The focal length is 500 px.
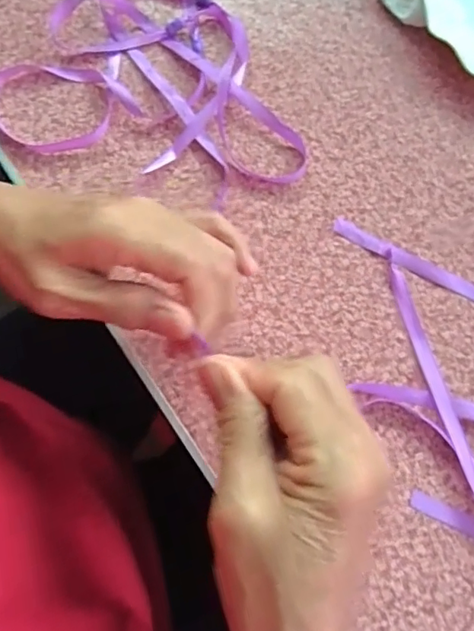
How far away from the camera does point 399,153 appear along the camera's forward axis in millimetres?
346

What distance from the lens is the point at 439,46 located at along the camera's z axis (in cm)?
34.9

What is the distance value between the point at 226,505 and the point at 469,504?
0.18m

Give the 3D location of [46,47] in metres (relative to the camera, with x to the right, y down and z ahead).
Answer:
(-0.149, -0.211, 0.385)

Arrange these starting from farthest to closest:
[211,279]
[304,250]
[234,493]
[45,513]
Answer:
[304,250], [45,513], [211,279], [234,493]

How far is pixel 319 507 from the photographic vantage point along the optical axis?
200 millimetres

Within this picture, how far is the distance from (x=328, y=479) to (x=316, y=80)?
292mm

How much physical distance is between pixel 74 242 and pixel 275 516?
143mm

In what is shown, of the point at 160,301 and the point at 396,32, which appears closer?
the point at 160,301

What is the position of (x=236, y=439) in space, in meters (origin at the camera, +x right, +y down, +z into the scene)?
(0.001, 0.049, 0.222)

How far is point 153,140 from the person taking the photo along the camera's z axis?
0.37 m

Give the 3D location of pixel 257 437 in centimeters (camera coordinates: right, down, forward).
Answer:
(1.0, 4.9, 22.1)

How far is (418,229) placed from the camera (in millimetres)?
337

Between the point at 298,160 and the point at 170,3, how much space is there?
175 millimetres

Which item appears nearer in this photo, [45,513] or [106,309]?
[106,309]

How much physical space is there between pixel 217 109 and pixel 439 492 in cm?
29.7

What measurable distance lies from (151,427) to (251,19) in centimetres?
38.4

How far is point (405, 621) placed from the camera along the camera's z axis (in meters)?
0.30

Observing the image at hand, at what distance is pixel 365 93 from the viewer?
1.167 ft

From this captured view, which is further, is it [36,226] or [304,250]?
[304,250]

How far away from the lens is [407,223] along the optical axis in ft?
1.11

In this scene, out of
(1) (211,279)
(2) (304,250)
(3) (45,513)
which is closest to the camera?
(1) (211,279)

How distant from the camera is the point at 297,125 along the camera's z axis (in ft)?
1.17
